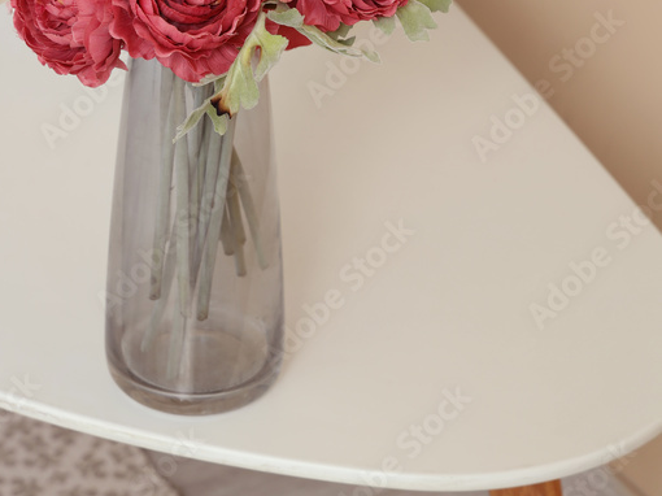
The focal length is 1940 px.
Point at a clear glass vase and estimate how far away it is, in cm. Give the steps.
Position in the image: (192, 251)
Endpoints: (184, 82), (200, 412)
Size in the image = sqrt((200 - 184)^2 + (412 - 82)^2) = 330 px
Actual size ≈ 17.0 cm
Distance = focal length * actual size / size in the image = 1940 * 17.0 / 330 = 99.9 cm
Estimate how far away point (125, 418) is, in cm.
103.2
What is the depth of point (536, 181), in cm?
121.0
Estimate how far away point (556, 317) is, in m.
1.110
